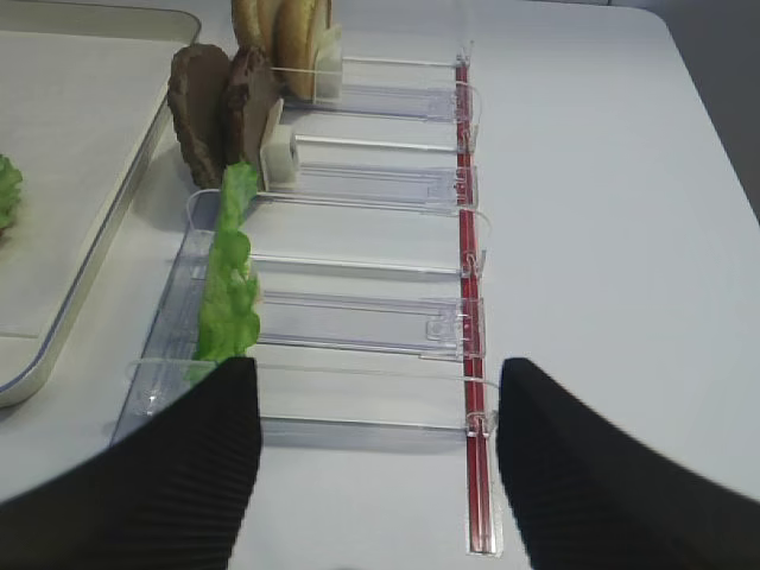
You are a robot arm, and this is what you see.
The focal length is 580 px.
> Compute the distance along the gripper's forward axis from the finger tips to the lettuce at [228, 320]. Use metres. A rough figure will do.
0.13
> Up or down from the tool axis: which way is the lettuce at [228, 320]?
down
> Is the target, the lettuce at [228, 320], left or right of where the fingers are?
left
